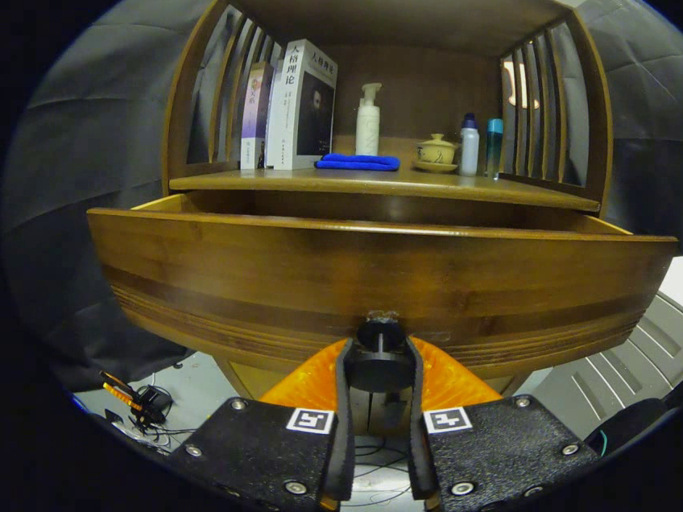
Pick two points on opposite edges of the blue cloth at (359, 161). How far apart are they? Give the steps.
True span ≈ 13.5 cm
Edge pixels: (319, 160), (399, 163)
Span in pixels = √((399 - 319)² + (163 - 160)²) = 80 px
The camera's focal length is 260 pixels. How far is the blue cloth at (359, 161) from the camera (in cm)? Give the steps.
Depth = focal length × true span / span in pixels = 260 × 13.5 / 80 = 43.9 cm
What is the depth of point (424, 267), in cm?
13.3
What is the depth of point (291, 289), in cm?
14.0
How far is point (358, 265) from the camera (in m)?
0.134
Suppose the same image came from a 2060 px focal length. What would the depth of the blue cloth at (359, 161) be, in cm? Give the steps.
Depth = focal length × true span / span in pixels = 2060 × 13.5 / 80 = 347.6 cm
